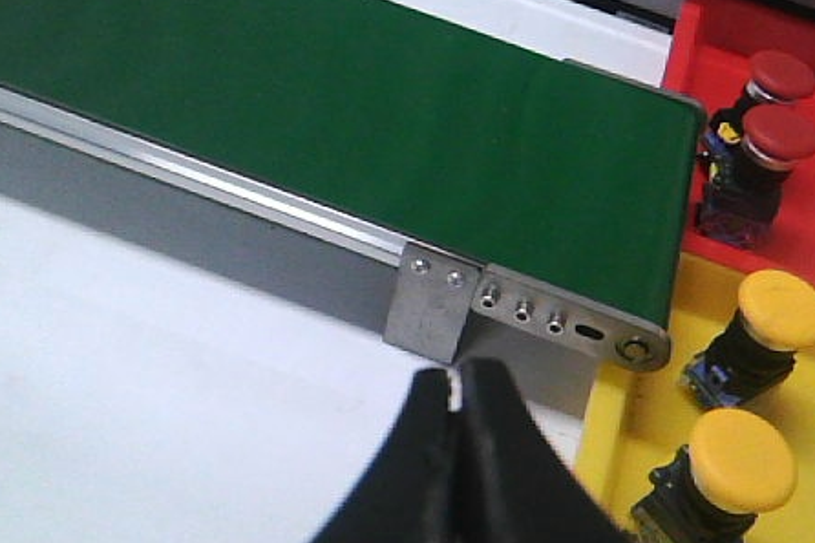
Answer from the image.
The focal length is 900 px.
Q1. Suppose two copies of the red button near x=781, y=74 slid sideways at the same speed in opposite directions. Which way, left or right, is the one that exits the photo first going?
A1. Right

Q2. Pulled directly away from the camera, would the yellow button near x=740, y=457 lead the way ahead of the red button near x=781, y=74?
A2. No

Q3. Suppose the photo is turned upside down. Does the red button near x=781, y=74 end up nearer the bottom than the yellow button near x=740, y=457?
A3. Yes

